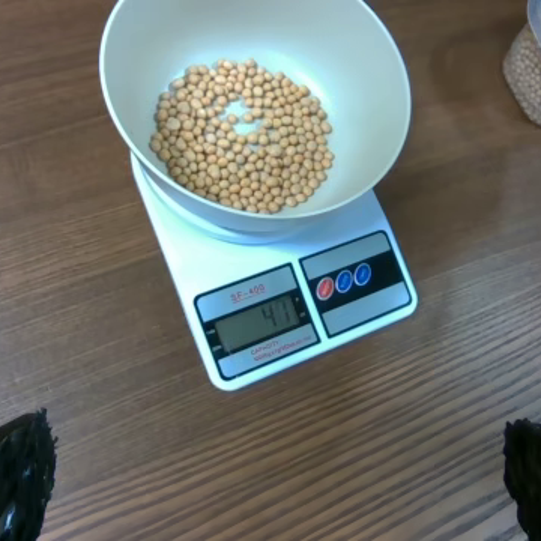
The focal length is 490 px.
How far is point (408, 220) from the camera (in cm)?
37.3
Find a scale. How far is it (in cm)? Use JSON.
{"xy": [287, 292], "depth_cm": 31.5}
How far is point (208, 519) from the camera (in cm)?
28.7
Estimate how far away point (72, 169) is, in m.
0.327
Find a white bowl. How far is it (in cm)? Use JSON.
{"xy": [317, 39], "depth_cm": 31.6}
